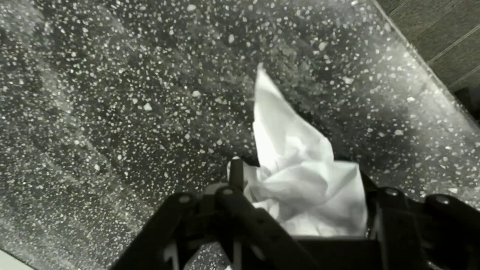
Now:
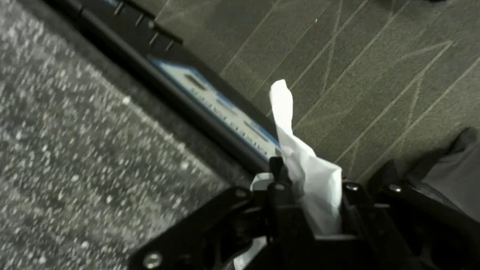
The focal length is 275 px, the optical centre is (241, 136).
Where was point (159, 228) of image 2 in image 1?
[287, 82]
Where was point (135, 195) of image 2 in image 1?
[265, 37]
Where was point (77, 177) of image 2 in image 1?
[193, 7]
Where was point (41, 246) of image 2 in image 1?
[146, 94]
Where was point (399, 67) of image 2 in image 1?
out of view
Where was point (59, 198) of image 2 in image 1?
[169, 36]
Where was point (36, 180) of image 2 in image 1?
[142, 10]
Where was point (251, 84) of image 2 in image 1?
out of view
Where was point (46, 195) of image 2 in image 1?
[154, 31]
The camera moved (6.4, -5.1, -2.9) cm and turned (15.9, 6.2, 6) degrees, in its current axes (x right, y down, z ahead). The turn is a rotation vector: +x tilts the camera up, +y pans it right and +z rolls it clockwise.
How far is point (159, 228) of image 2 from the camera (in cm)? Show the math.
Match in image 1: (287, 82)
Lens distortion: small
Without the rotation = (287, 82) rotated by (-15.9, -6.2, -6) degrees = (254, 156)
Parallax in x = 254 − 159 = 95 px
Pixels from centre = 254 − 241 = 13 px
Depth = (focal length × move right − pixels from centre × move ahead) / parallax = (275 × 6.4 − 13 × (-2.9)) / 95 = (1760 − (-37.7)) / 95 = 1797.7 / 95 = 18.9 cm
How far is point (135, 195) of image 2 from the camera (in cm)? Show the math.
Match in image 1: (265, 37)
Lens distortion: small
Without the rotation = (265, 37) rotated by (-15.9, -6.2, -6) degrees = (229, 117)
Parallax in x = 229 − 135 = 94 px
Pixels from centre = 229 − 241 = -12 px
Depth = (focal length × move right − pixels from centre × move ahead) / parallax = (275 × 6.4 − (-12) × (-2.9)) / 94 = (1760 − 34.8) / 94 = 1725.2 / 94 = 18.4 cm
